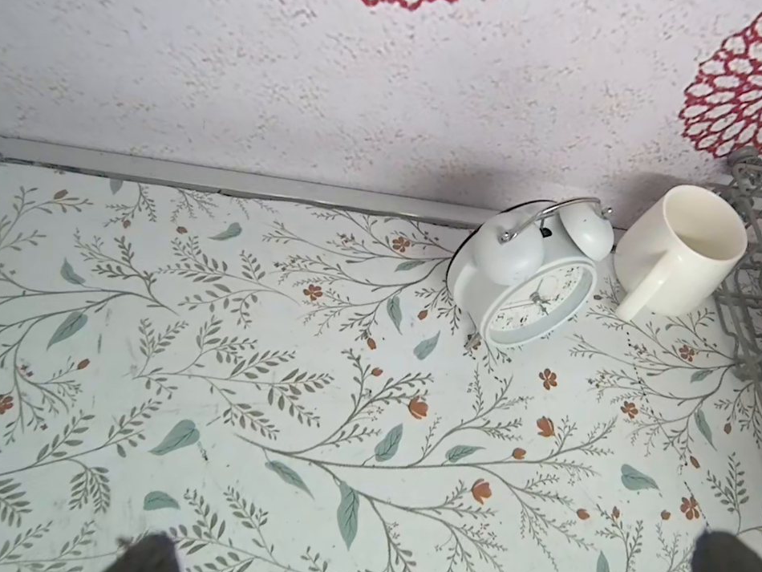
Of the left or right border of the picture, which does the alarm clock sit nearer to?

Right.

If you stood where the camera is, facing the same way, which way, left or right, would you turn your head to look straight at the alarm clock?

Right.

